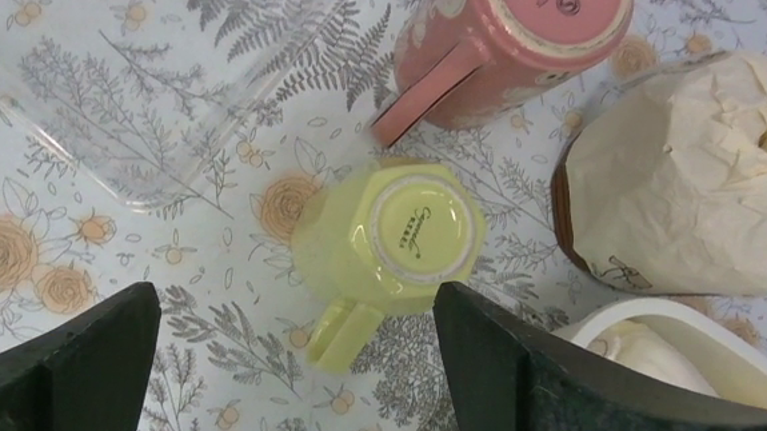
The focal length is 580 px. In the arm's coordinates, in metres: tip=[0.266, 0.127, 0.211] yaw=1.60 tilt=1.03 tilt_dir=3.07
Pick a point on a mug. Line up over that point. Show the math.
Mug: pixel (523, 19)
Spot straight below the gripper: (248, 302)
Offset right in the image ≈ 0.118 m
Offset up in the image ≈ 0.127 m
Image right, in the arm's axes = (cos(yaw), sin(yaw)) = (cos(1.60), sin(1.60)) = (-0.029, 1.000)
Image up, in the arm's axes = (-sin(yaw), cos(yaw)) = (-1.000, -0.029)
Move = offset right × image right + offset up × image up = 0.118 × (-0.029, 1.000) + 0.127 × (-1.000, -0.029) = (-0.130, 0.114) m
New position = tip + move = (0.266, 0.127) + (-0.130, 0.114) = (0.136, 0.241) m
Distance to move = √((-0.130)² + 0.114²) = 0.173 m
Lined up before the move (within 0.02 m)? 0.173 ≥ 0.02, so no
